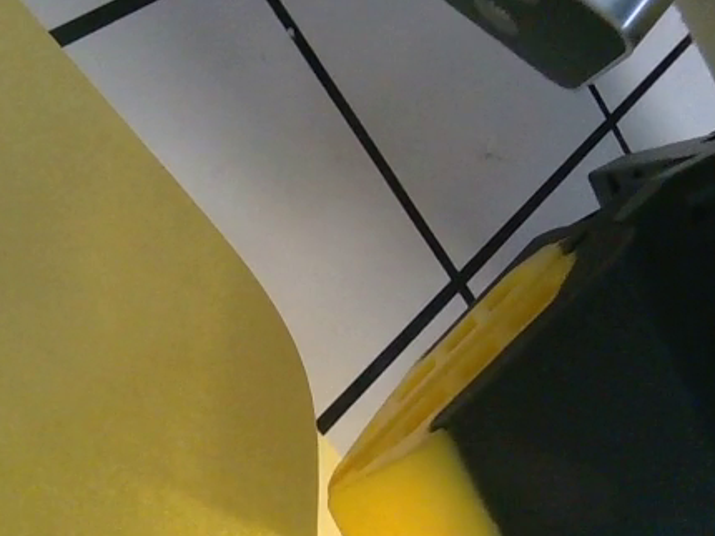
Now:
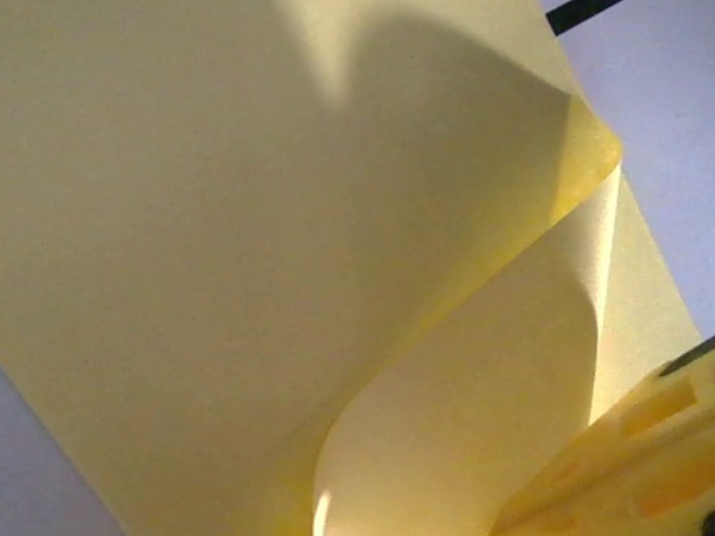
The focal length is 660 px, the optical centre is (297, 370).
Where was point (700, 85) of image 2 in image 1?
[163, 103]
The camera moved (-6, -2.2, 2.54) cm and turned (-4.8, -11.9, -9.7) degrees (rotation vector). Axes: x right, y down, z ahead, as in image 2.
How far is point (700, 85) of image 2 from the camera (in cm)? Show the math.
Same point in image 1: (163, 103)
Lens distortion: small
Without the rotation = (163, 103) rotated by (4.8, 11.9, 9.7) degrees = (351, 33)
Parallax in x = 351 - 700 = -349 px
Pixels from centre = 351 - 297 = 54 px
Depth = (focal length * move right - pixels from centre * move ahead) / parallax = (660 * (-6) - 54 * 2.54) / (-349) = (-3960 - 137.16) / (-349) = -4097.16 / (-349) = 11.7 cm
